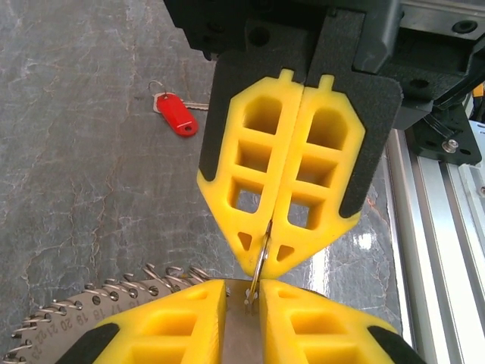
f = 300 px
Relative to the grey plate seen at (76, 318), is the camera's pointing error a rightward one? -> Yes.
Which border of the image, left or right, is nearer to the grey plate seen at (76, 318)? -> Left.
